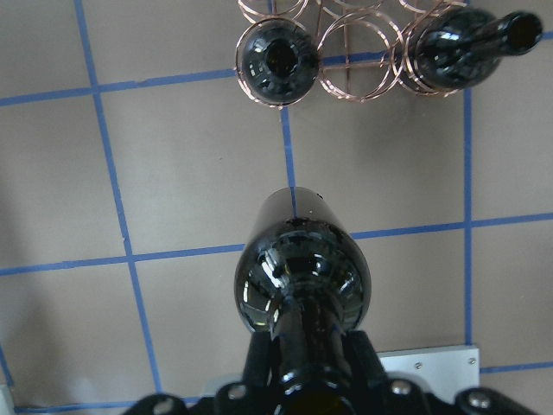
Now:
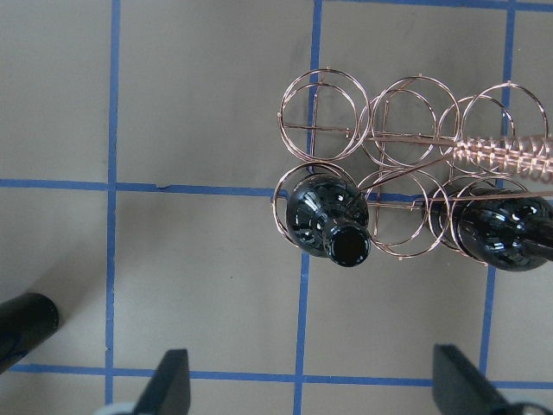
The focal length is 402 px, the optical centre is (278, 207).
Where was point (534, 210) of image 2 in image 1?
[475, 18]
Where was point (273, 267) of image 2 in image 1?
[257, 143]
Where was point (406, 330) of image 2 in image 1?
[390, 184]
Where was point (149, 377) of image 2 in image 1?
[166, 258]
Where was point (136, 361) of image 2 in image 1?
[151, 247]
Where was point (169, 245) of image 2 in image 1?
[159, 136]
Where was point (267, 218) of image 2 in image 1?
[242, 95]
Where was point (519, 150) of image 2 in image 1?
out of view
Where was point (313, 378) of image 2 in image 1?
hidden
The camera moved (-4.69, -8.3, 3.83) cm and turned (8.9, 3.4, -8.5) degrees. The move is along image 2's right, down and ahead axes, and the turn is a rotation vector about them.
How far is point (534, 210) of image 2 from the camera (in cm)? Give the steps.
Same point in image 1: (475, 18)
Lens distortion: small
Corrected for the turn = (475, 18) rotated by (-8.9, -3.4, 8.5) degrees = (456, 120)
Shift in y = 120 - 210 = -90 px
Pixels from centre = 120 - 207 = -87 px
Depth = (focal length * move down - pixels from centre * move ahead) / shift = (402 * (-8.3) - (-87) * 3.83) / (-90) = (-3336.6 - (-333.21)) / (-90) = -3003.39 / (-90) = 33.4 cm
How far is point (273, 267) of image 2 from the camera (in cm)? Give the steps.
Same point in image 1: (257, 143)
Lens distortion: small
Corrected for the turn = (257, 143) rotated by (-8.9, -3.4, 8.5) degrees = (238, 202)
Shift in y = 202 - 267 = -65 px
Pixels from centre = 202 - 207 = -5 px
Depth = (focal length * move down - pixels from centre * move ahead) / shift = (402 * (-8.3) - (-5) * 3.83) / (-65) = (-3336.6 - (-19.15)) / (-65) = -3317.45 / (-65) = 51.0 cm
